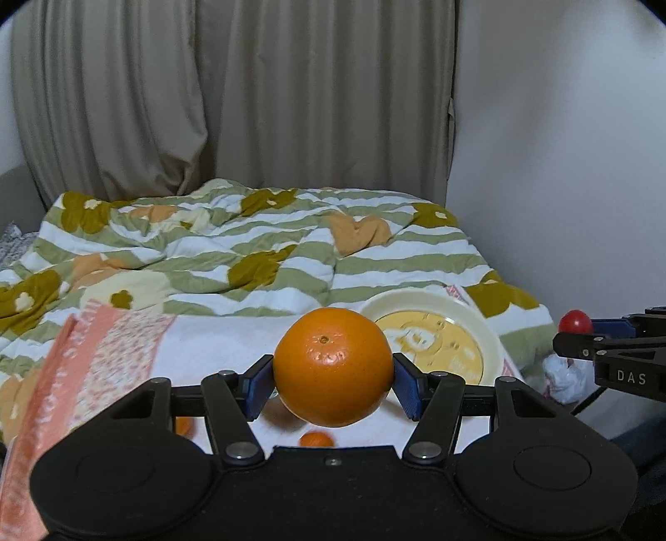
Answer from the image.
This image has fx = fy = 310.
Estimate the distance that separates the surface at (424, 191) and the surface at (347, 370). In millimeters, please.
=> 1519
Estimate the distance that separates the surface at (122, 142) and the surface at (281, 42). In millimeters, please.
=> 796
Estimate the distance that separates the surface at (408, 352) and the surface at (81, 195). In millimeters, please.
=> 1238
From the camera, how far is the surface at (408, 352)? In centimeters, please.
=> 37.9
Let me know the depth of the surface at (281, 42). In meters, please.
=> 0.962
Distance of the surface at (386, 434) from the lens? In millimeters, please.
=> 296
